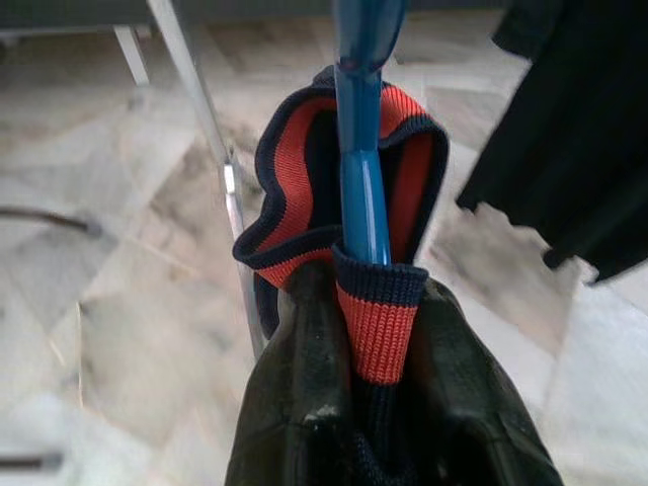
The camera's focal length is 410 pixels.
What distance is the red-striped collar at [377, 332] from the camera at? 6.3 centimetres.
Give the depth of the spot at pixel [157, 194] relative to the camera. 96.4 centimetres.
what depth is the spot at pixel [148, 164] at 101.5 centimetres.
Range to the spot at pixel [427, 316]? 6.9 centimetres.
Please tell me the depth of the spot at pixel [492, 366] as seen from the camera. 6.1 centimetres.
How much distance lies between the red-striped collar at [377, 332] and the spot at pixel [492, 366], point to point? 1.8 centimetres.
Can you measure the spot at pixel [553, 363] to the spot at pixel [148, 164]? 101.6 centimetres.
